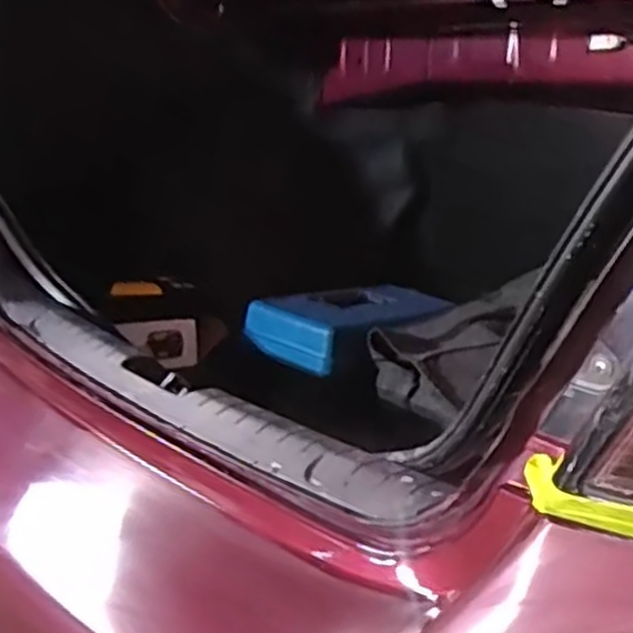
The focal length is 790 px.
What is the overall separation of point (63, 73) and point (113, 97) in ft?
0.324

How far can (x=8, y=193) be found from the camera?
1.103 m

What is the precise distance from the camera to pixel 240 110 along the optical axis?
1417mm

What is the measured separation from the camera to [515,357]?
1.444 feet

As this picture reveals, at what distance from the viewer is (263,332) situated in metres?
1.111

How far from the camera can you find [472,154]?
145.6 centimetres

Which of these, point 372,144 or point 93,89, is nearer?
point 93,89

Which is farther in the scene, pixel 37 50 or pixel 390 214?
pixel 390 214

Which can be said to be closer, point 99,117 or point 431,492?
point 431,492

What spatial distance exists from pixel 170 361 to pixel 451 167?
628 mm

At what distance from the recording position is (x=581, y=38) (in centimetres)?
103.9

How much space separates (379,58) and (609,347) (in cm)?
106.4

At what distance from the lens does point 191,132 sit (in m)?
1.367

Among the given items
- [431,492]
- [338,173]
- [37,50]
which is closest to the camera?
[431,492]

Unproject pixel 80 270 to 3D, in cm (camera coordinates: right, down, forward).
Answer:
(-35.2, -6.6, 124.0)

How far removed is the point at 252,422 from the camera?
0.619 meters

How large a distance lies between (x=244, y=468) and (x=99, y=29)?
0.818m

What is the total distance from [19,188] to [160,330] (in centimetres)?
29.9

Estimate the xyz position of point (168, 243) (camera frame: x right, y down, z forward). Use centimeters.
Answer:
(-24.7, -12.0, 138.0)

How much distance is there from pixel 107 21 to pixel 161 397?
27.72 inches

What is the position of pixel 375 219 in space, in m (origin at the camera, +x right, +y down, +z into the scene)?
(0.121, -0.191, 1.594)

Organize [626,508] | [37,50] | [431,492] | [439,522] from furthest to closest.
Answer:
[37,50] > [431,492] > [439,522] > [626,508]

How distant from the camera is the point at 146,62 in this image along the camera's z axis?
126.4cm
